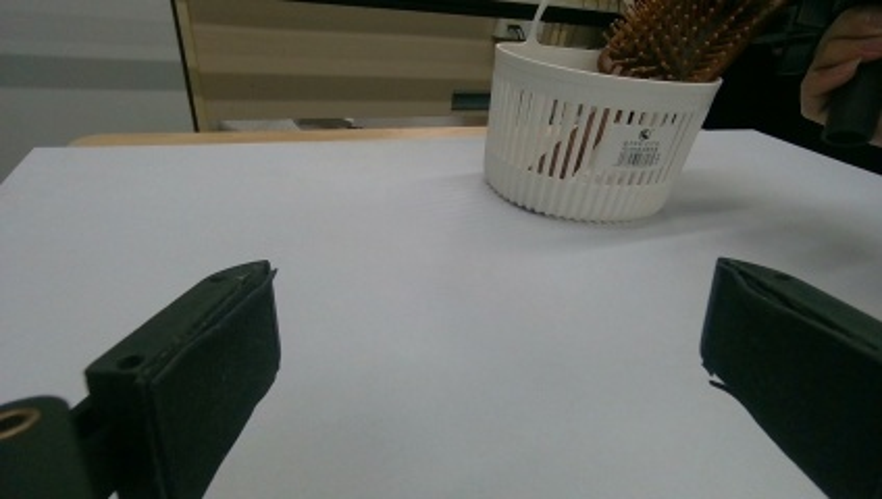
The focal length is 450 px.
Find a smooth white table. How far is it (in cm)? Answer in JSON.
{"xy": [365, 250], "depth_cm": 26.4}
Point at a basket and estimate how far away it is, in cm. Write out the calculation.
Position in the image: (581, 156)
Endpoints: (494, 85), (679, 171)
Span in pixels = √((679 - 494)² + (171 - 85)²) = 204 px
Physical span ≈ 14.1 cm
Distance from the camera = focal length · physical span / span in pixels = 450 · 14.1 / 204 = 31.1 cm
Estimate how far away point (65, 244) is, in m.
0.24
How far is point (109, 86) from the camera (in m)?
1.13
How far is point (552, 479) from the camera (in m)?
0.15
